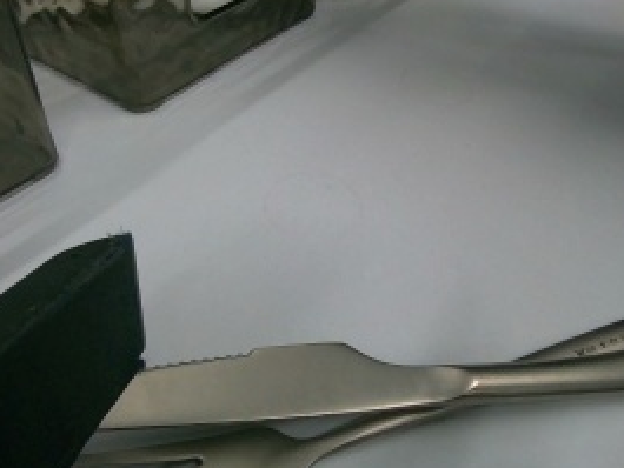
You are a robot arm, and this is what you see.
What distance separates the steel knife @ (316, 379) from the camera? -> Around 5.5 in
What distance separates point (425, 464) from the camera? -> Around 5.6 in
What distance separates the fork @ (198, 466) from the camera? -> Around 5.4 in
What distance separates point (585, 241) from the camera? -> Around 8.2 in
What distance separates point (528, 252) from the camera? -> Around 7.9 in
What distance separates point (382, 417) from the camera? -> Around 5.8 in
